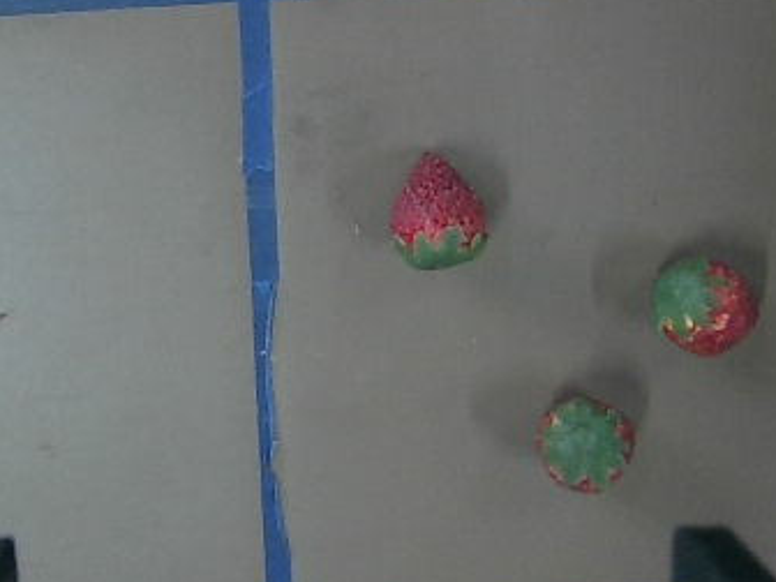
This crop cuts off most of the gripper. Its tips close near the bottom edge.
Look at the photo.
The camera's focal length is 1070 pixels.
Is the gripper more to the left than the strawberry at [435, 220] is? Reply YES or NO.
YES
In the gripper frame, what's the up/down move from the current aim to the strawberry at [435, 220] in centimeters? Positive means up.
2.4
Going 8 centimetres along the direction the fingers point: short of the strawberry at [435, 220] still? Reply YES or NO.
YES
